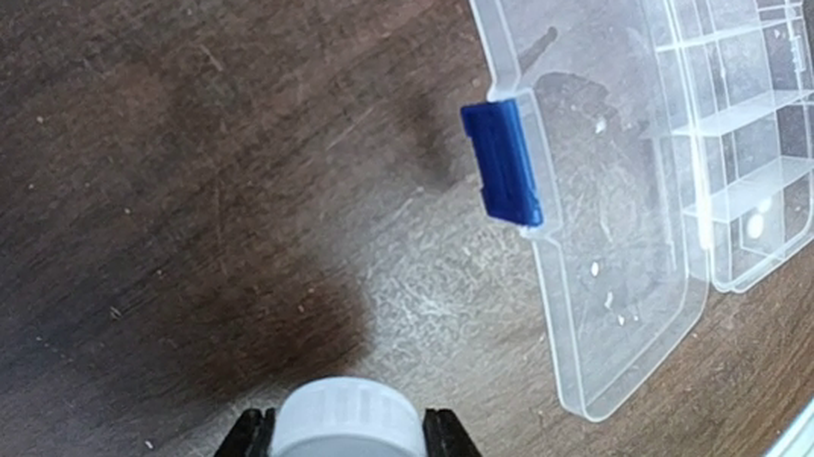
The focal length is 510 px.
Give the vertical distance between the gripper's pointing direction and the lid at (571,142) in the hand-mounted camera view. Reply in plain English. The gripper's vertical error to the lid at (571,142), expressed in its own frame, is 4.3 cm up.
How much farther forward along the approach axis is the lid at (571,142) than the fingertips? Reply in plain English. The lid at (571,142) lies ahead of the gripper tips, along the gripper axis, by 5.3 cm.
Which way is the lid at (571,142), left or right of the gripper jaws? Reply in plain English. To reach the lid at (571,142), the hand has to go right.
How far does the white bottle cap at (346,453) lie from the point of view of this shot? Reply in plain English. The camera sees the white bottle cap at (346,453) at a depth of 7.4 cm.
